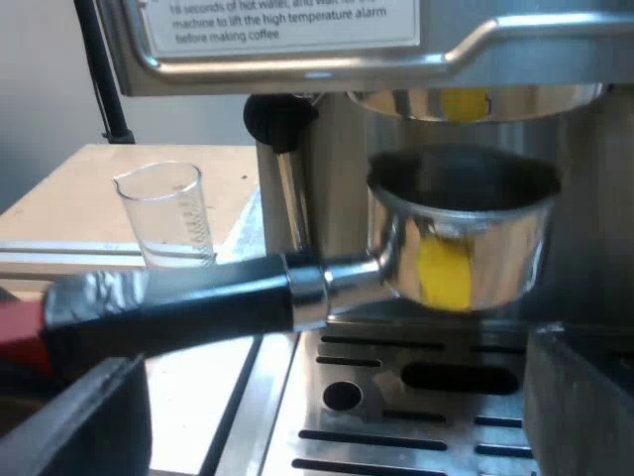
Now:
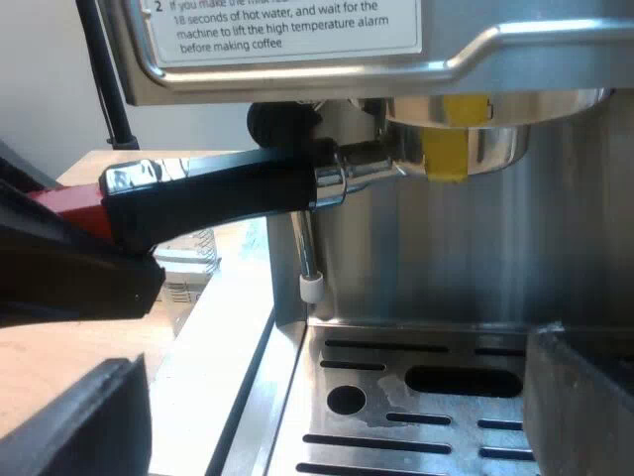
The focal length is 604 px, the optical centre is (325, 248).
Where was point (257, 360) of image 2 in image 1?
[252, 355]
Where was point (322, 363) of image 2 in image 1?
[318, 359]
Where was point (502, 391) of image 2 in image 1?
[499, 388]
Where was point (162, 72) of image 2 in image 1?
[158, 63]
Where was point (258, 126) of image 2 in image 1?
[254, 121]
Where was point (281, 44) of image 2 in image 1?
[278, 35]
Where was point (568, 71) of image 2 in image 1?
[566, 65]
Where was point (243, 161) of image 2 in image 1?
moved
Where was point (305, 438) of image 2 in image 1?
[301, 434]
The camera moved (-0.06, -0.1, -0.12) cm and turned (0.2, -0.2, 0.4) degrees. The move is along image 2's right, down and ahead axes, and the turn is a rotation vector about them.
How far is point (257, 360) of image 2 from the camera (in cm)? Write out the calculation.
Match in image 1: (252, 355)
Lens distortion: small
With the camera's turn undone = (252, 355) rotated by (-0.2, 0.2, -0.4) degrees = (255, 358)
Disparity in x = 255 - 257 = -2 px, too small to triangulate
Depth by eye ~ 33.5 cm
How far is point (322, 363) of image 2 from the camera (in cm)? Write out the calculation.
Match in image 1: (318, 359)
Lens distortion: small
With the camera's turn undone = (318, 359) rotated by (-0.2, 0.2, -0.4) degrees = (321, 361)
Disparity in y = 361 - 363 = -2 px, too small to triangulate
Depth by eye ~ 31.9 cm
